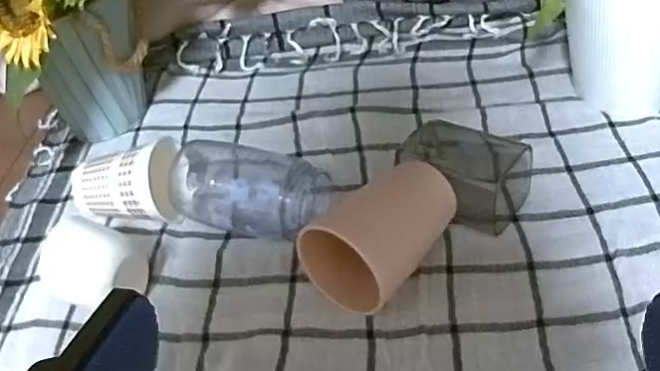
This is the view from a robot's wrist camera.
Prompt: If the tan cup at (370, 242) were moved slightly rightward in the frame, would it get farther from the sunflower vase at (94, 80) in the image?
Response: yes

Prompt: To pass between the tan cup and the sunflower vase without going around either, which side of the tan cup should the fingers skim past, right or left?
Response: left

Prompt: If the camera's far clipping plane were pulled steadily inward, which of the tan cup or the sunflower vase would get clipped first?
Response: the sunflower vase

